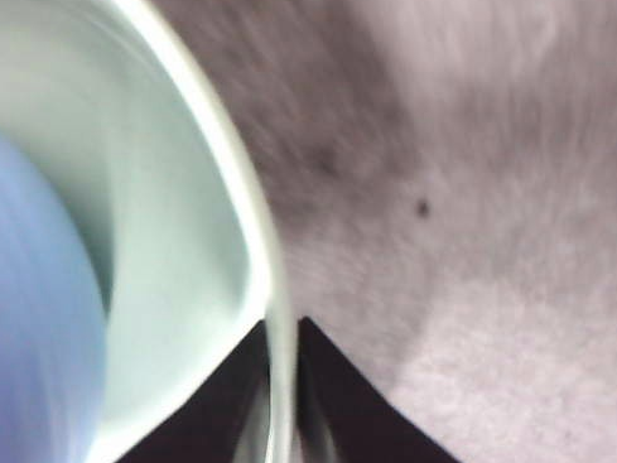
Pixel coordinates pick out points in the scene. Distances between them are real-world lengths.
| the spot at pixel (x=5, y=369)–the spot at pixel (x=87, y=141) distance | 2.4 inches |
| the spot at pixel (x=319, y=168) depth from viewpoint | 5.4 inches |
| the spot at pixel (x=239, y=285) camera range | 5.3 inches |
| estimated 3D distance, the spot at pixel (x=488, y=361) to the spot at pixel (x=319, y=168) | 2.4 inches |
| depth of the spot at pixel (x=87, y=141) | 5.2 inches |
| direct distance the spot at pixel (x=476, y=110)–the spot at pixel (x=116, y=144) | 3.2 inches |
| the spot at pixel (x=476, y=110) z distance from camera | 4.9 inches |
